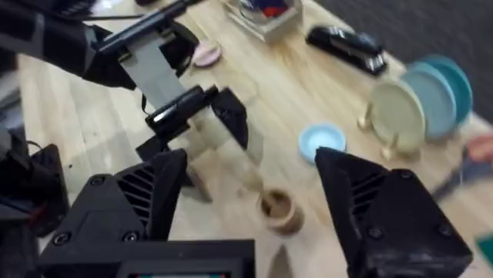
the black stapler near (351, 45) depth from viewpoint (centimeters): 53.2
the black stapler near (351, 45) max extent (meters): 0.160
